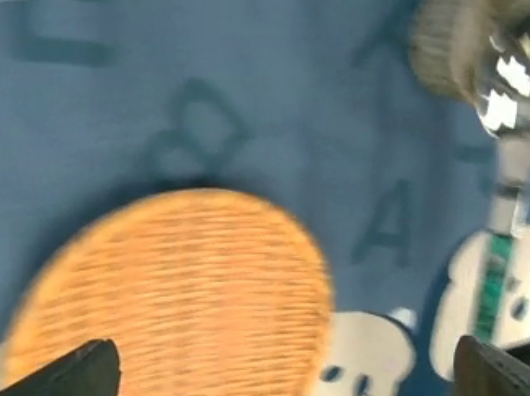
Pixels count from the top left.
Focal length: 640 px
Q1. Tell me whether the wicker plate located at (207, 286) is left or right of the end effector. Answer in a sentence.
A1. Measured against the claw, the wicker plate located at (207, 286) lies left.

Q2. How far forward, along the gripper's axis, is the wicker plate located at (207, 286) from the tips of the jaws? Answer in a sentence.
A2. Along the tool axis, the wicker plate located at (207, 286) sits beyond the tool tip by 0.125 metres.

